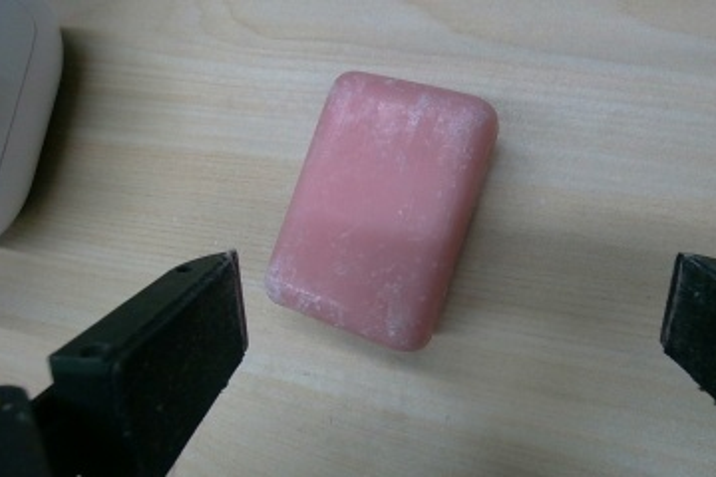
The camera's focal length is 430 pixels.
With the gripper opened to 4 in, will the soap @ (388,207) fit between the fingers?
yes
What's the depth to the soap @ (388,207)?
122 mm
